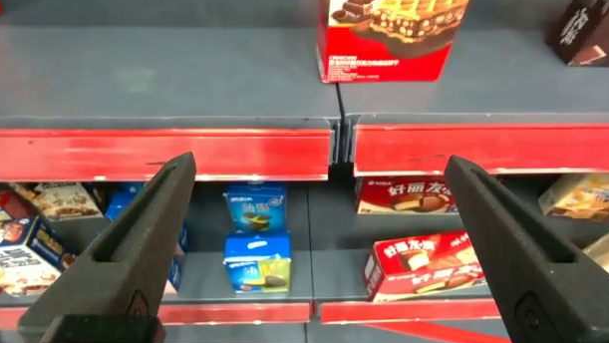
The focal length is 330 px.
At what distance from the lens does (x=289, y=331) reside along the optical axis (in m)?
0.60

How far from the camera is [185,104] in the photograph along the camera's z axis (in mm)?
248

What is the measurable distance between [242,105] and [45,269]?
460 mm

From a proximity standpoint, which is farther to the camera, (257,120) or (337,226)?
(337,226)

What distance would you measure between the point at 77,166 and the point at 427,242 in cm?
45.5

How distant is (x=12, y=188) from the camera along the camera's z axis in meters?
0.50

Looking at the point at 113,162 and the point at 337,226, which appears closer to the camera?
the point at 113,162

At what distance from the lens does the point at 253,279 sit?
0.51m

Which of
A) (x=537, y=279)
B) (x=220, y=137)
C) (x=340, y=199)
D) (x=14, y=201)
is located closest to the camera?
(x=537, y=279)

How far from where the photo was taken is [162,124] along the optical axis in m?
0.24

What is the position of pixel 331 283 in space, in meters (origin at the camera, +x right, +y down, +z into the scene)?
(0.046, 0.193, 0.559)

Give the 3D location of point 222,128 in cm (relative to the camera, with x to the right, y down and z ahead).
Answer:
(-6.0, -3.2, 24.0)

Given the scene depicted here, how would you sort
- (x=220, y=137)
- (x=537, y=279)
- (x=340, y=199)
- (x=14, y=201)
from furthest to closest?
(x=340, y=199)
(x=14, y=201)
(x=220, y=137)
(x=537, y=279)

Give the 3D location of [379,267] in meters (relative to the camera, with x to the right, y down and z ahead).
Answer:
(0.111, 0.144, 0.487)

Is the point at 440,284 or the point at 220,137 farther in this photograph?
the point at 440,284

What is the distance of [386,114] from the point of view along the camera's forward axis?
9.62 inches

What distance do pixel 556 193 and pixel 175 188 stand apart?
72.7cm

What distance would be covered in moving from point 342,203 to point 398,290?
20.0 cm

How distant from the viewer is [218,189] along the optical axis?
667mm

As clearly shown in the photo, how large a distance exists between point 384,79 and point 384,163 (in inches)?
2.78

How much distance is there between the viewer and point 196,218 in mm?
629

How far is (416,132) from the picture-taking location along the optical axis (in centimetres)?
24.2

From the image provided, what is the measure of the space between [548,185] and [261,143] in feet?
2.25
